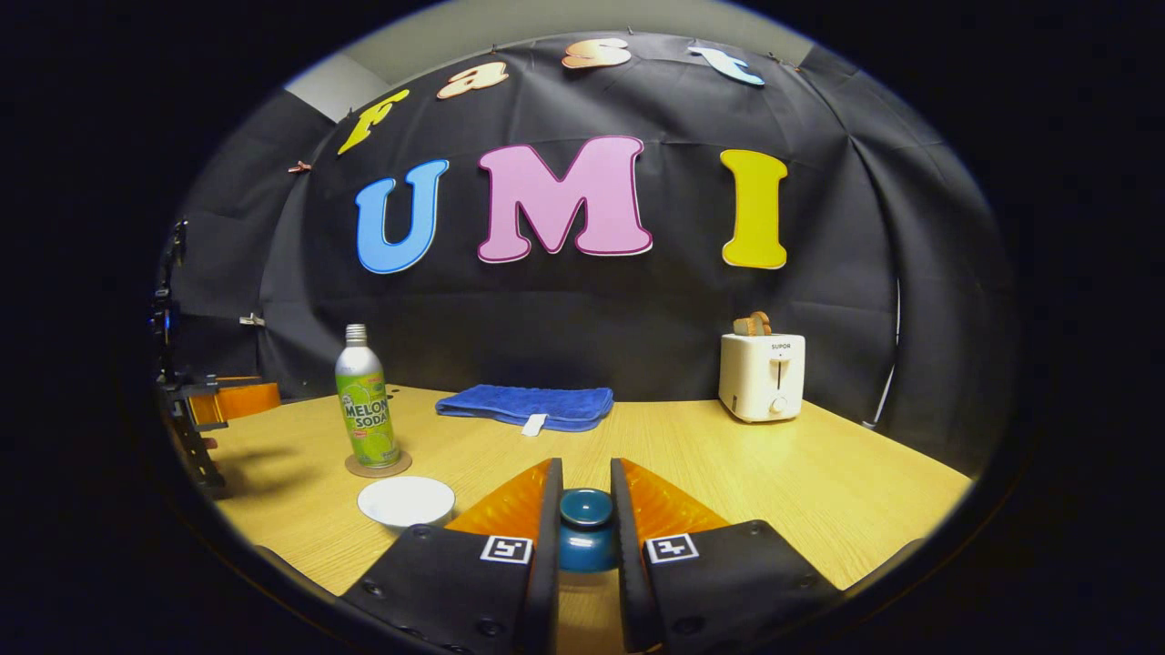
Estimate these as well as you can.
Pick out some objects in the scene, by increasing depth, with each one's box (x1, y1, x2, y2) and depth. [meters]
1. teal cup: [560, 489, 617, 573]; 0.086 m
2. green melon soda bottle: [335, 324, 400, 468]; 0.265 m
3. white toaster: [719, 334, 805, 422]; 0.439 m
4. yellow letter I: [721, 149, 787, 269]; 0.543 m
5. pink letter M: [478, 136, 653, 263]; 0.549 m
6. blue folded towel: [436, 385, 613, 431]; 0.553 m
7. blue letter U: [355, 160, 449, 274]; 0.634 m

